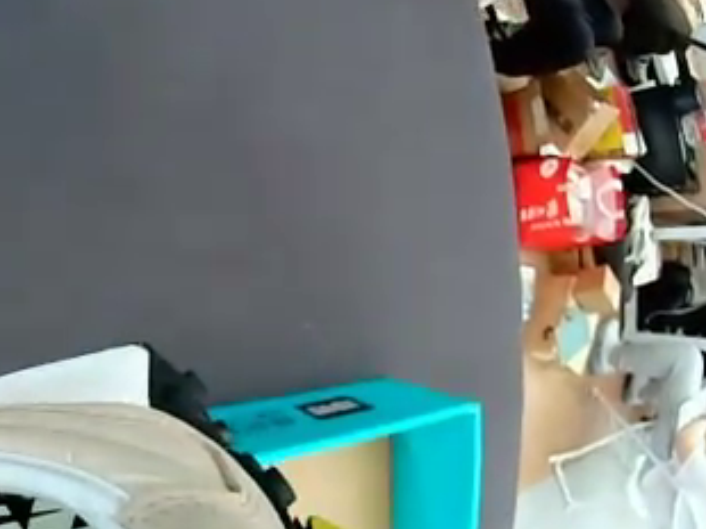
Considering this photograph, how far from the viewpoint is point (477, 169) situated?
608 mm

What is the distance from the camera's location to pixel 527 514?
179.1 cm

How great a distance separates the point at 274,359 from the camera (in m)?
0.46

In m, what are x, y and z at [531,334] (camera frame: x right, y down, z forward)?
(0.683, 0.242, 1.729)

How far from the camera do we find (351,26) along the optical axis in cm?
52.5

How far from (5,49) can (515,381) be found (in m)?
0.72

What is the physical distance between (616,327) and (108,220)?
2.27m

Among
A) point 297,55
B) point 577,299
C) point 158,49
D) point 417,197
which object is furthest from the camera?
point 577,299

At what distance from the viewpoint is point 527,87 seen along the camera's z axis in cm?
162.2

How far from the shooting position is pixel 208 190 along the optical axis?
0.43 m

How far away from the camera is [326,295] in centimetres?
48.8

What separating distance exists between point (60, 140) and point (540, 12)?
140.5cm

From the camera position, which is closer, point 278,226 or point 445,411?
point 445,411

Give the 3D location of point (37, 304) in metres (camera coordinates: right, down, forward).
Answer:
(-0.266, 0.027, 0.346)

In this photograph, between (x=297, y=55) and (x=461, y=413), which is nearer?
(x=461, y=413)

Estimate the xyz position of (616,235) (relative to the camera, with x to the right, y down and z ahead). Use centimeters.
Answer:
(95.9, -13.3, 156.9)

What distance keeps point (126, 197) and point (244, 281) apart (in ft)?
0.45

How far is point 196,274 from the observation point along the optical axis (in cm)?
42.2

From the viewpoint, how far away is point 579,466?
199.6 cm

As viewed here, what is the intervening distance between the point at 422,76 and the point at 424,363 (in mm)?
351

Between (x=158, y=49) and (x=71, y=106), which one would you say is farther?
(x=158, y=49)

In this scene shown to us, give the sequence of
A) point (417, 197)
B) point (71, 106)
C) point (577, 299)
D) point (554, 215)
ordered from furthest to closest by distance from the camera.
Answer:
1. point (577, 299)
2. point (554, 215)
3. point (417, 197)
4. point (71, 106)

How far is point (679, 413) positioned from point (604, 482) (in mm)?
880
